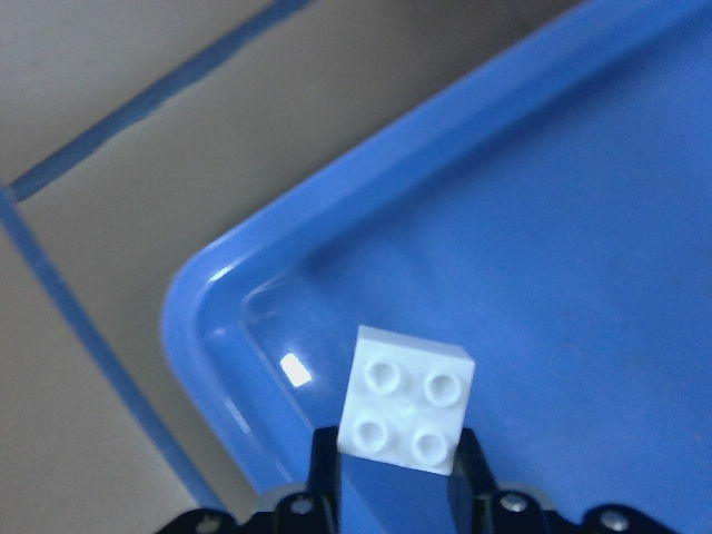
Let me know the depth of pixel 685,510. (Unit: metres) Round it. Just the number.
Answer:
0.23
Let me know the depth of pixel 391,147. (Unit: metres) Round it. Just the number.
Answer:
0.20
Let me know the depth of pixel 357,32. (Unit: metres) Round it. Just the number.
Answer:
0.21
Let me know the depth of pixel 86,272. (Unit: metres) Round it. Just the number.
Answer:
0.23
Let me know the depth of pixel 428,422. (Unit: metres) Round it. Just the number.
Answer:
0.14
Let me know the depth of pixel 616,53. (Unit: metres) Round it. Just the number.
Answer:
0.21
